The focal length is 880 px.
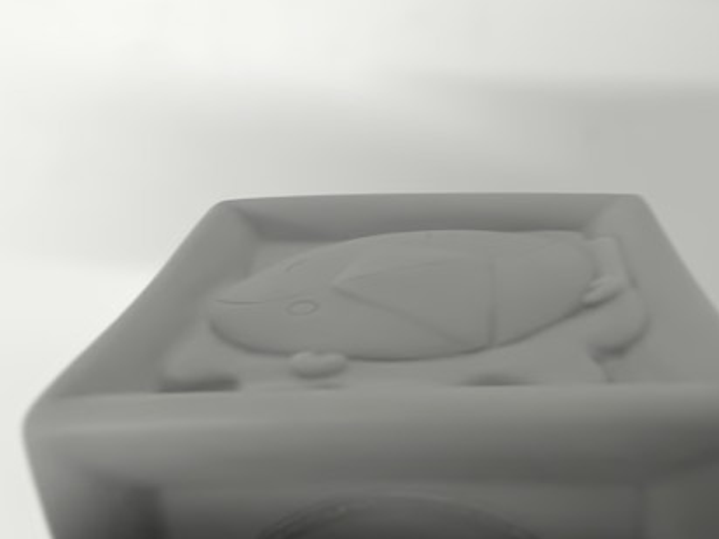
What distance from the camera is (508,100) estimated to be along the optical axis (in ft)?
0.64

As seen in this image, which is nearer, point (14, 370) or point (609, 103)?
point (609, 103)

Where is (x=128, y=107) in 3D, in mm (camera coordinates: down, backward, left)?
(-36, -203, 51)

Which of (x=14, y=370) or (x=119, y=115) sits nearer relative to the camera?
(x=119, y=115)

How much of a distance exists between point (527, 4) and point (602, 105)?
0.03 metres

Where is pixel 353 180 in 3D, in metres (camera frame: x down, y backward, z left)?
(-0.020, -0.202, 0.001)

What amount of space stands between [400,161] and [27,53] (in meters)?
0.09

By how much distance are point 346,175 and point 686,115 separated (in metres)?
0.08

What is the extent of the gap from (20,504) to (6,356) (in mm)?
40

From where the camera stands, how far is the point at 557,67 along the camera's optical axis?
0.627 ft

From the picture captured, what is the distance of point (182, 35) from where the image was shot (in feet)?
0.65

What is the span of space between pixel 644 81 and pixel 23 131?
13.9 cm

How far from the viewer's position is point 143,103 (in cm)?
20.2

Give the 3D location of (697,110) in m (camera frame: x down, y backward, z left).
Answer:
(-0.035, -0.191, -0.075)

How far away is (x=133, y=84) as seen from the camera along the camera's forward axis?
0.20 metres

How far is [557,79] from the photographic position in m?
0.19

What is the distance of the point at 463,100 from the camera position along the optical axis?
19.5 cm

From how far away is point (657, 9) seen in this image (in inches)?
7.32

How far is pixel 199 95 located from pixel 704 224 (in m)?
0.12

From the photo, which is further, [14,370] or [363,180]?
[14,370]

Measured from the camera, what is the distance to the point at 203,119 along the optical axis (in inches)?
7.94
